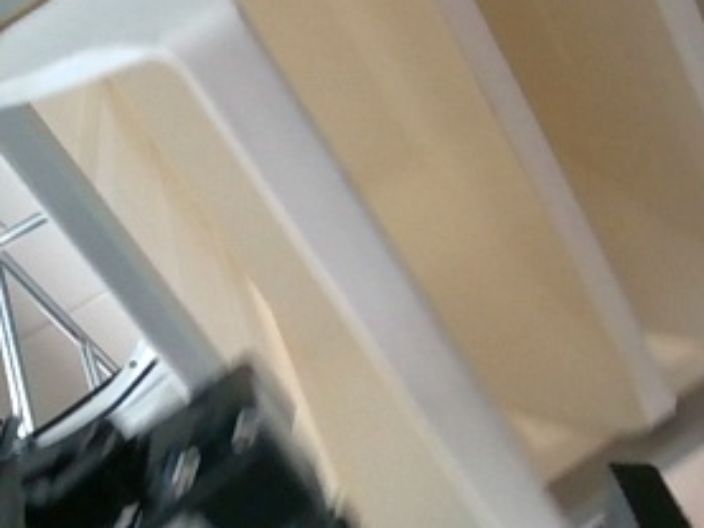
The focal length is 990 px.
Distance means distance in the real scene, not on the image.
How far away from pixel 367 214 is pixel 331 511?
0.310 ft

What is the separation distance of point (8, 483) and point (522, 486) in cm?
15.7

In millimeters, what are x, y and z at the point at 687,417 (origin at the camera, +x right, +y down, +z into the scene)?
(131, 59, 389)

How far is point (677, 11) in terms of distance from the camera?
31.6 centimetres

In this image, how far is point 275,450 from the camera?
259 mm

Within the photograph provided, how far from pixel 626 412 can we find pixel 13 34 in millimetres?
268

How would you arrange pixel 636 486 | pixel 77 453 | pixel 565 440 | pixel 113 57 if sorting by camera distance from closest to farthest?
1. pixel 636 486
2. pixel 113 57
3. pixel 77 453
4. pixel 565 440

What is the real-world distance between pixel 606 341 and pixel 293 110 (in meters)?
0.200

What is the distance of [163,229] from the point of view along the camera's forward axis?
1.145 feet

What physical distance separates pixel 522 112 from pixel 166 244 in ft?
0.421

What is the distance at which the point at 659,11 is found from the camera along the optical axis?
12.46 inches

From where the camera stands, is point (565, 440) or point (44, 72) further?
point (565, 440)

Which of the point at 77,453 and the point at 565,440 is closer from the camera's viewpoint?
the point at 77,453

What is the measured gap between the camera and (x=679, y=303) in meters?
0.423

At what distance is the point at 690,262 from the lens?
1.407ft

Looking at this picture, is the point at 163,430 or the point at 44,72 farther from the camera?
the point at 163,430

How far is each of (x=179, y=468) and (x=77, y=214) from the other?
0.083m

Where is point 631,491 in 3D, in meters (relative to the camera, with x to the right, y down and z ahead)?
(0.039, 0.032, 0.142)

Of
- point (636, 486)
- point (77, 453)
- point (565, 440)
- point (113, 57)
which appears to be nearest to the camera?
point (636, 486)

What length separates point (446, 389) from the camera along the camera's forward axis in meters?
0.250

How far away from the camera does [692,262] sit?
0.429 m

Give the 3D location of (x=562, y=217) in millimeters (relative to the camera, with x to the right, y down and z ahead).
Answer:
(72, -16, 333)

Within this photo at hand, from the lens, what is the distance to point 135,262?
0.304 meters
